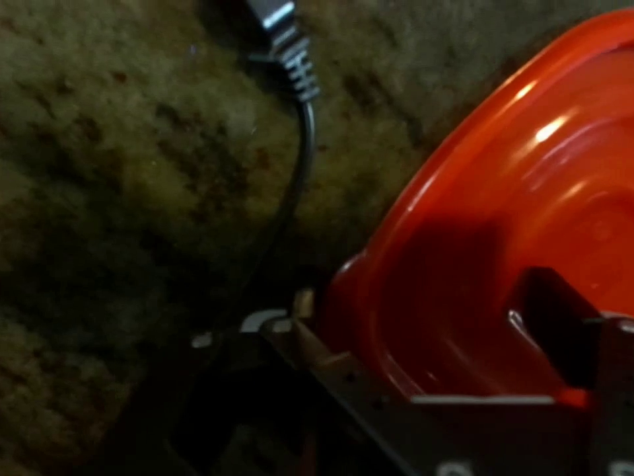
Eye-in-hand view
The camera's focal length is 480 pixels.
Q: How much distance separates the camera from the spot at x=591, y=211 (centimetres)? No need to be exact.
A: 15 centimeters
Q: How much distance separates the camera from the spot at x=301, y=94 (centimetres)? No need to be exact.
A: 14 centimeters
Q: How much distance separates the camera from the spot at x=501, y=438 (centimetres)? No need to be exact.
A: 9 centimeters
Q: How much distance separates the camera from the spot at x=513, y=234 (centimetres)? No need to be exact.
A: 15 centimeters
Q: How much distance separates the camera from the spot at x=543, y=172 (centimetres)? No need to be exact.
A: 15 centimeters
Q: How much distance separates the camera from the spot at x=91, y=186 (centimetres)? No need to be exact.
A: 14 centimeters
